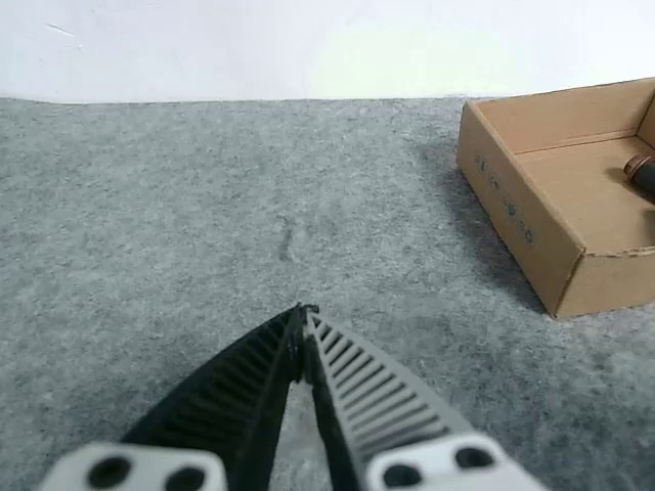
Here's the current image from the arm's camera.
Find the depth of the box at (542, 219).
234 millimeters
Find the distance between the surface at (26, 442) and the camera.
216 millimeters
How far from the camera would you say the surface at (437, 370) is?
225 millimeters
